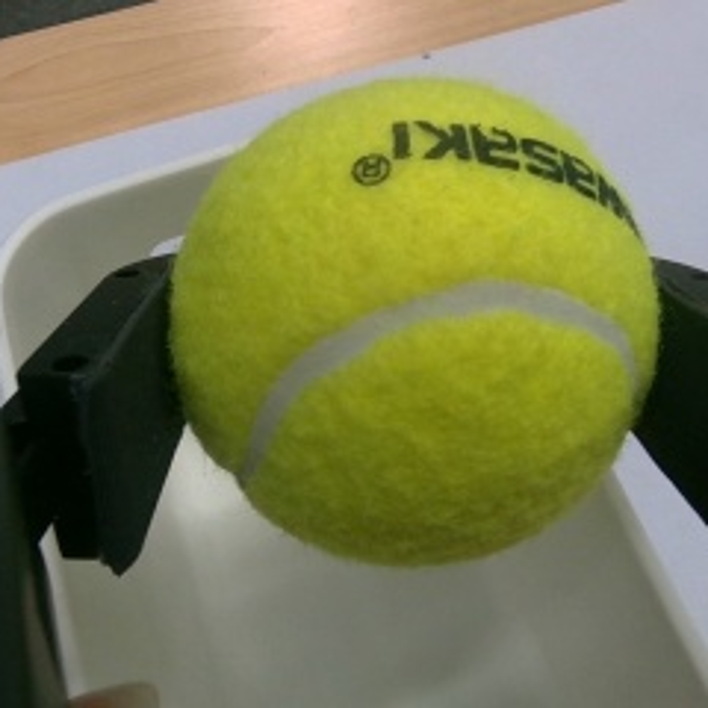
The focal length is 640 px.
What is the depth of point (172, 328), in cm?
9.2
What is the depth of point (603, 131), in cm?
25.9
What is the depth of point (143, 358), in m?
0.087
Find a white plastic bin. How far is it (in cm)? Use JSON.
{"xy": [243, 620], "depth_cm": 18.4}
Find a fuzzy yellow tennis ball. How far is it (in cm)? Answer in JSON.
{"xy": [417, 296], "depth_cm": 7.1}
